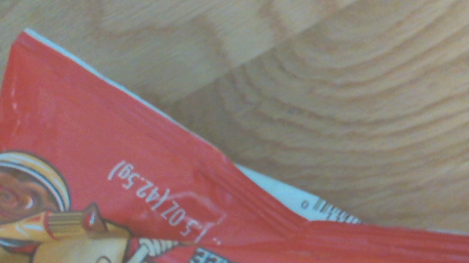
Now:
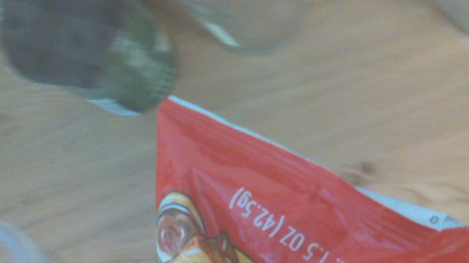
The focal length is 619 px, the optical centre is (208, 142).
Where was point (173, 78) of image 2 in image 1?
out of view
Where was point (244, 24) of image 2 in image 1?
out of view
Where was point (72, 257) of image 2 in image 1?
out of view
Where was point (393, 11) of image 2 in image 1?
out of view
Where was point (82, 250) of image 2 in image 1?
out of view
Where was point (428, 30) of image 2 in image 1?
out of view
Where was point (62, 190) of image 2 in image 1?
out of view
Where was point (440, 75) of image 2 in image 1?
out of view
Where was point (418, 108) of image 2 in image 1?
out of view
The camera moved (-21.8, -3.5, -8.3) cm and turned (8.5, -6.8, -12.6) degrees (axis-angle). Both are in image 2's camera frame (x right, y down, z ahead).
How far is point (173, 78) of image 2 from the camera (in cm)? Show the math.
In image 1: out of view, so can't triangulate
Estimated depth ≈ 41.1 cm
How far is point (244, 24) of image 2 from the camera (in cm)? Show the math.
In image 1: out of view, so can't triangulate
Estimated depth ≈ 35.1 cm
